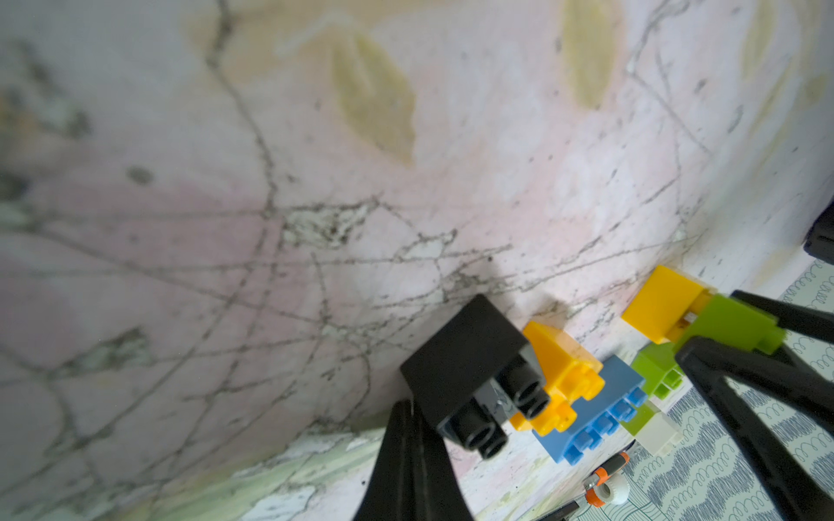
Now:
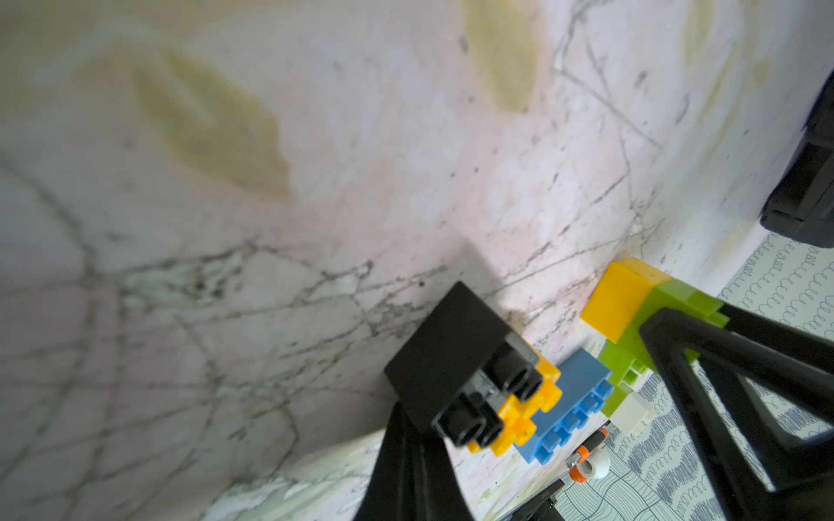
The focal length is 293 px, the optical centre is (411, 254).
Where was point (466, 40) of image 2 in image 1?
[561, 41]
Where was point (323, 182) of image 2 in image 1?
[436, 153]
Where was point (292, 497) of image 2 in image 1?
[352, 450]
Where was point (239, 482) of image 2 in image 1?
[318, 423]
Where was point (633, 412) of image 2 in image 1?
[661, 433]
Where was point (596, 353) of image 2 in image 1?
[628, 361]
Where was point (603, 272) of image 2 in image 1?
[644, 276]
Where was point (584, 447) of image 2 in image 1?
[603, 469]
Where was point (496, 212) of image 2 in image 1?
[560, 199]
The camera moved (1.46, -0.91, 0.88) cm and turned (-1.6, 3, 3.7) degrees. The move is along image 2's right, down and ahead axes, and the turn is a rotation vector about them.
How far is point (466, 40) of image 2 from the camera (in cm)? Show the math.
Match in image 1: (561, 41)
Lens distortion: small, but non-square pixels can throw off triangulation
Estimated depth ≈ 4.9 cm
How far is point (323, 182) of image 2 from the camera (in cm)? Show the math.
Match in image 1: (436, 153)
Lens distortion: small
Without the rotation = (436, 153) rotated by (1.6, -3, -3.7) degrees = (414, 143)
Parallax in x = 414 - 323 = 91 px
Pixels from centre = 414 - 411 = 3 px
Depth = (focal length * move right - pixels from centre * move ahead) / parallax = (293 * 1.46 - 3 * 0.88) / 91 = (427.78 - 2.64) / 91 = 425.14 / 91 = 4.7 cm
